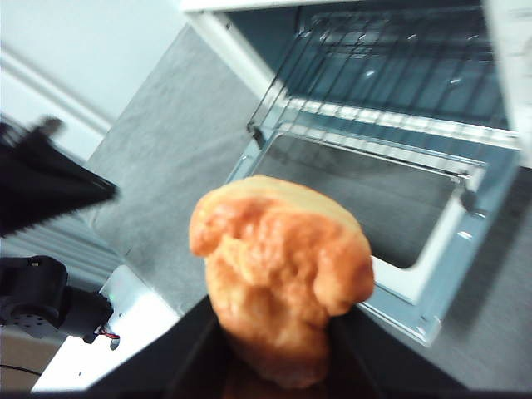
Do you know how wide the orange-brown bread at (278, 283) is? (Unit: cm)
That'd be about 4.0 cm.
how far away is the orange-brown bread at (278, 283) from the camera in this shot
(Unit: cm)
Estimated at 8.4 cm.
